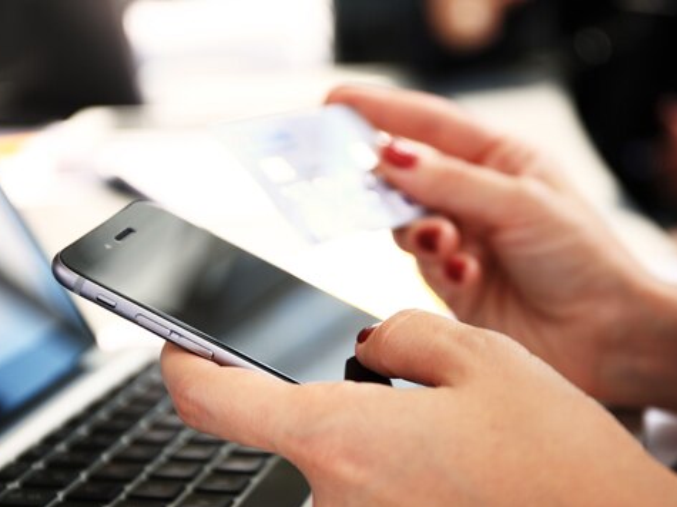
The estimated depth of the credit card @ [319, 170] from the camera is 19.0 inches.
